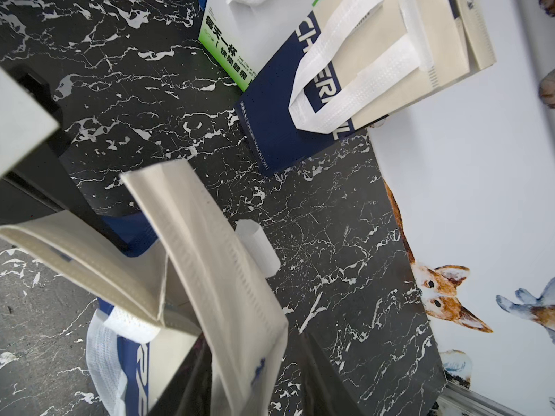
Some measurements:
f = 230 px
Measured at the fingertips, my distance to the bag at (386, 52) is 22.0 centimetres.
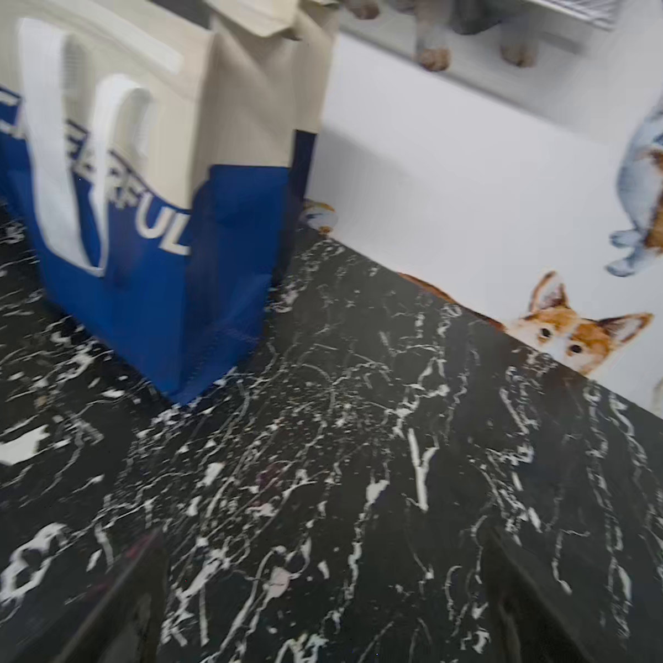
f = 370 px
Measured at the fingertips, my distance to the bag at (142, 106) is 23.7 centimetres.
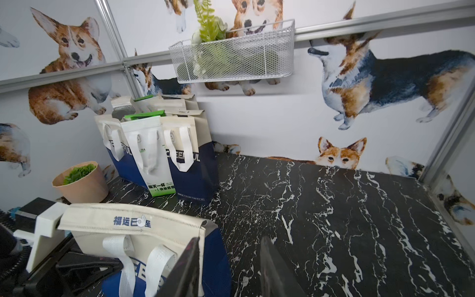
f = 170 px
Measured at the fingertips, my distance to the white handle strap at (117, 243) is 20.2 centimetres.
